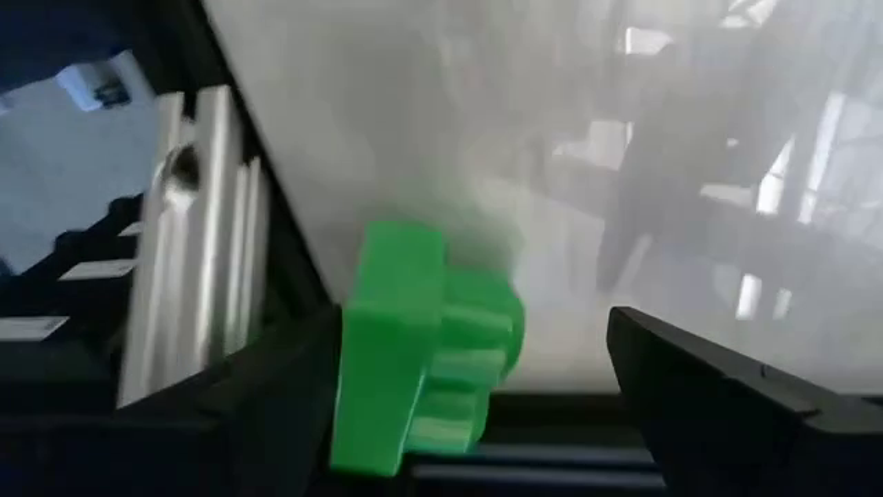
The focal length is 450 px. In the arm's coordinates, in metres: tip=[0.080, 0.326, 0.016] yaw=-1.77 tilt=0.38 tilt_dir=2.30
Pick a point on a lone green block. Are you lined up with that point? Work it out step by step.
Lone green block: pixel (413, 344)
Going straight down, the gripper lands at: (484, 325)
Offset right in the picture ~ -0.010 m
Offset up in the picture ~ 0.019 m, after correcting for the viewing angle (in raw pixels, the point is below the landing spot)
Picture right, in the arm's axes = (cos(yaw), sin(yaw)) = (cos(-1.77), sin(-1.77)) = (-0.198, -0.980)
Picture up, in the arm's axes = (-sin(yaw), cos(yaw)) = (0.980, -0.198)
Move = offset right * picture right + offset up * picture up = -0.010 * (-0.198, -0.980) + 0.019 * (0.980, -0.198) = (0.021, 0.006) m
Goal = tip + move = (0.080, 0.326) + (0.021, 0.006) = (0.101, 0.332) m
Distance to move = sqrt(0.021**2 + 0.006**2) = 0.022 m
Lined up (within 0.02 m)? 0.022 >= 0.02, so no
